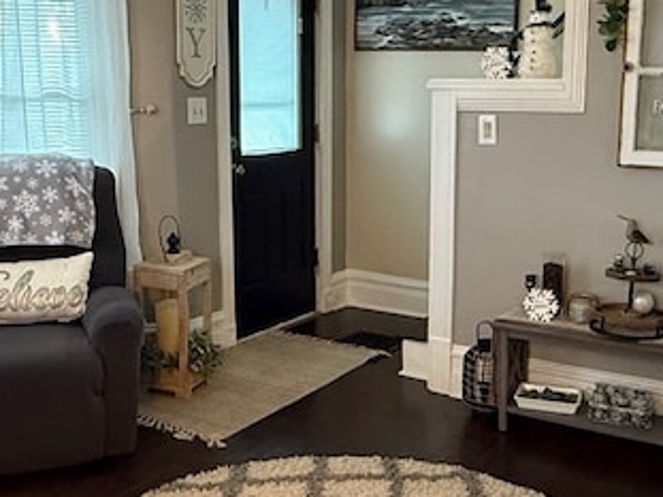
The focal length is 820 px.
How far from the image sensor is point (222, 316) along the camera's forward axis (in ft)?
14.1

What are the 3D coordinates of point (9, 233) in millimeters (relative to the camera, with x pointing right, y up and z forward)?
(-1272, 61, 3312)

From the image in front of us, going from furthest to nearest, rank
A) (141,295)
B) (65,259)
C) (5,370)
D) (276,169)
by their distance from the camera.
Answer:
(276,169) → (141,295) → (65,259) → (5,370)

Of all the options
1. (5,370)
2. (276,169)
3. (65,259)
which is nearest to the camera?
(5,370)

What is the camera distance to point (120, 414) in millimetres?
2899

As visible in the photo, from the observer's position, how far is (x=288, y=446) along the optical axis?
10.3 feet

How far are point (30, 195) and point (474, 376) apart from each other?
1.96m

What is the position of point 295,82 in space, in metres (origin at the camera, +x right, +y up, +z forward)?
(-0.20, 0.95, 4.68)

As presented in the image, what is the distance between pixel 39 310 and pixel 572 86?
2.23 metres

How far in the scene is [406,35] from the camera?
4.71 meters

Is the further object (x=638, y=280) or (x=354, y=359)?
(x=354, y=359)

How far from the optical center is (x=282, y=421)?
11.1 ft

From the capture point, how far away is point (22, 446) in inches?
110

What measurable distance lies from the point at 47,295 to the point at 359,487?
137cm

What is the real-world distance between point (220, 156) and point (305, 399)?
4.38 feet

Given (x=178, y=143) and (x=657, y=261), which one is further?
(x=178, y=143)

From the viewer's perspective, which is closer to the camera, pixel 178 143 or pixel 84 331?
pixel 84 331

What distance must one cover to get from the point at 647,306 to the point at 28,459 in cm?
228

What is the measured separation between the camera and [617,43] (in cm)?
308

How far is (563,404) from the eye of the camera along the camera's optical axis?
3.27 m

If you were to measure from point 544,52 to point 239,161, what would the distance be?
1710 mm

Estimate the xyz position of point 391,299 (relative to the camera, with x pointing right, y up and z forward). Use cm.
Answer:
(37, -31, 508)

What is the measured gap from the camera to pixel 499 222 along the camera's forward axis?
11.4 feet
